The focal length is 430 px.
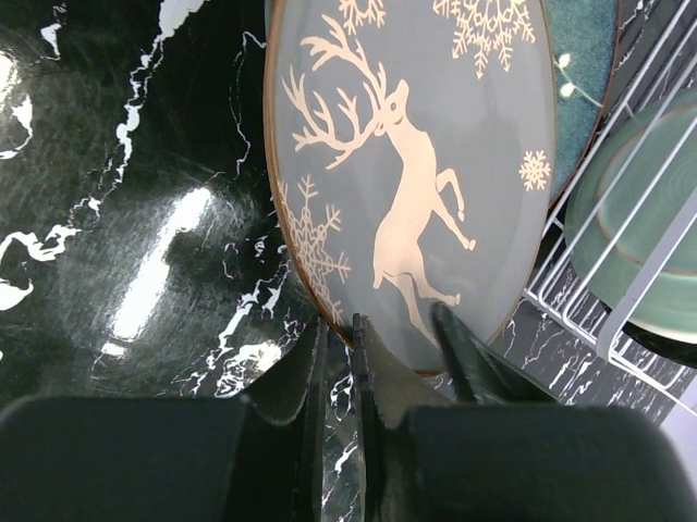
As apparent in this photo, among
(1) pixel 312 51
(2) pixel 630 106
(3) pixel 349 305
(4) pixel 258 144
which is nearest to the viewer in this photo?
(1) pixel 312 51

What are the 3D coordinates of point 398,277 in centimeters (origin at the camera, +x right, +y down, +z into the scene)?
(2.0, 0.5, 17.7)

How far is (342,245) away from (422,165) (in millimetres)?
56

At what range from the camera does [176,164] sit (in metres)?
0.214

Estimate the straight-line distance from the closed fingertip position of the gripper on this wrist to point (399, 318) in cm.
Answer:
3.6

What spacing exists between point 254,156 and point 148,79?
2.41 inches

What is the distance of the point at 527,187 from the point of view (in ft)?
0.762

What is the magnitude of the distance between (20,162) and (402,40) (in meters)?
0.170

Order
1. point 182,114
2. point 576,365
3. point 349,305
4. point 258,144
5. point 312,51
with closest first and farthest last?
1. point 312,51
2. point 349,305
3. point 182,114
4. point 258,144
5. point 576,365

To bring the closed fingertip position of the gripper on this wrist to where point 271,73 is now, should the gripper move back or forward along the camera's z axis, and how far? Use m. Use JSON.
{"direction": "back", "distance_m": 0.036}

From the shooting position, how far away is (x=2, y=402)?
0.034 meters

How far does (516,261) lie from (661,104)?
0.210m

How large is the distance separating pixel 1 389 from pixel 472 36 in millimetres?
287

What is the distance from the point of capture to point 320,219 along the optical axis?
14.0cm

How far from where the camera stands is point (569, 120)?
257 millimetres

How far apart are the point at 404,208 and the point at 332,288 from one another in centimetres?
5.2

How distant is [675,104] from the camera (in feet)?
1.012

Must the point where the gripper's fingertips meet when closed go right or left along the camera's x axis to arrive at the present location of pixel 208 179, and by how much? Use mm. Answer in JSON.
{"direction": "left", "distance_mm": 73}

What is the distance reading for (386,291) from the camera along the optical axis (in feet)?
0.563

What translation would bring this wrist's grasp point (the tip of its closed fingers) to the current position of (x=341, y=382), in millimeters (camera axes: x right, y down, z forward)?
(-5, 72, 183)

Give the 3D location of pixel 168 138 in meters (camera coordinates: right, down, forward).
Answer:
(-0.090, -0.062, 0.208)

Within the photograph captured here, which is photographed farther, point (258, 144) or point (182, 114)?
point (258, 144)

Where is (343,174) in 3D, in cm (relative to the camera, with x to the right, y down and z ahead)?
(-0.2, -3.1, 14.5)

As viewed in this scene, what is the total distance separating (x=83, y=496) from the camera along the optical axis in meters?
0.030

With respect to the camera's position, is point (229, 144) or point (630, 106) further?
point (630, 106)

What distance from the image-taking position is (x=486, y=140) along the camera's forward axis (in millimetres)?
206
